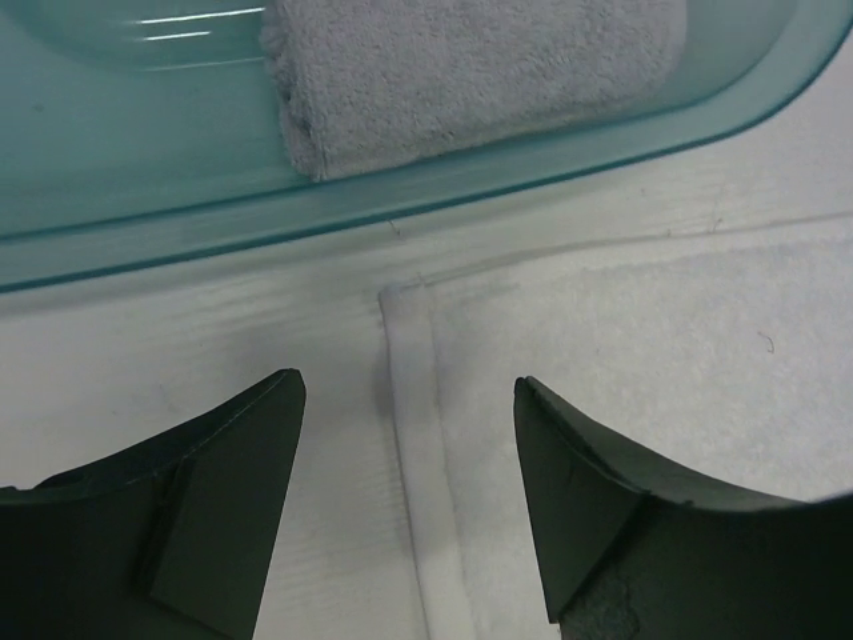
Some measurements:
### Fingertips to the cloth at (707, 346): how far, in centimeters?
15.9cm.

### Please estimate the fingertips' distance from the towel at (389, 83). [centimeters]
8.8cm.

